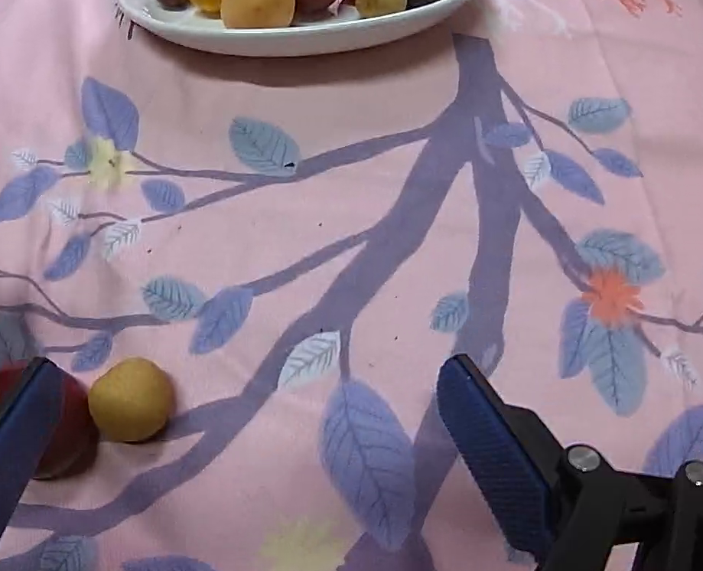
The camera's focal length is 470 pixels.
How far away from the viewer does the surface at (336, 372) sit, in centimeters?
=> 15.6
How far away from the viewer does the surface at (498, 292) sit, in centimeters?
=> 16.8
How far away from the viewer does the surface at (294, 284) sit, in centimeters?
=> 17.2
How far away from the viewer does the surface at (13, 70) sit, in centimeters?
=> 24.7
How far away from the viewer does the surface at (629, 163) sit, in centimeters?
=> 19.8
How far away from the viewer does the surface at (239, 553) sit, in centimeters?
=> 12.2
